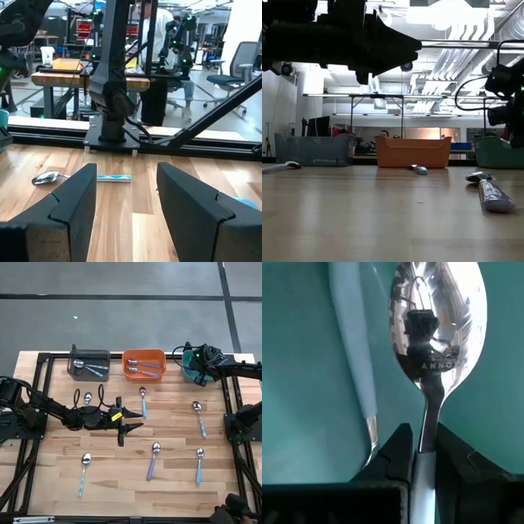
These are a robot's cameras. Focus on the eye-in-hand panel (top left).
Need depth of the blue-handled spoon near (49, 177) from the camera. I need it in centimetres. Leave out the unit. 40.6
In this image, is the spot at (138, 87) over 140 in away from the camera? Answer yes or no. No.
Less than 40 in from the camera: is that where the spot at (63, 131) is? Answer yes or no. Yes.
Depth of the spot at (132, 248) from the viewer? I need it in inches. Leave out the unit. 11.6
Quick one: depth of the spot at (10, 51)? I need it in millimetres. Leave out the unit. 354
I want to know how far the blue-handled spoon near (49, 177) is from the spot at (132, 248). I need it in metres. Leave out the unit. 0.195
